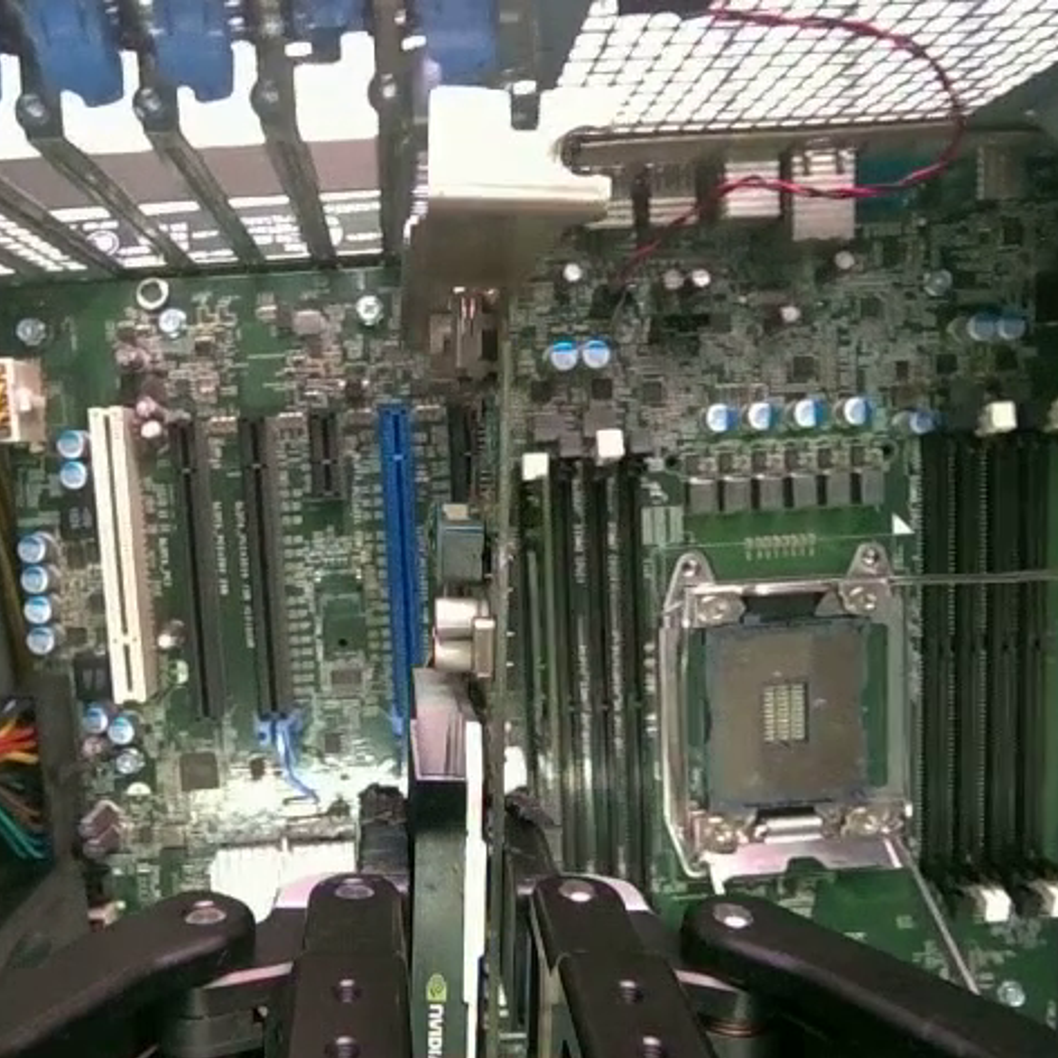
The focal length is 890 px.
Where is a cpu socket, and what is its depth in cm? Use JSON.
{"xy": [790, 718], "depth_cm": 27.4}
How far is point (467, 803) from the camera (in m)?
0.130
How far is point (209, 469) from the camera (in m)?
0.265
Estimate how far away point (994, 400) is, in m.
0.262
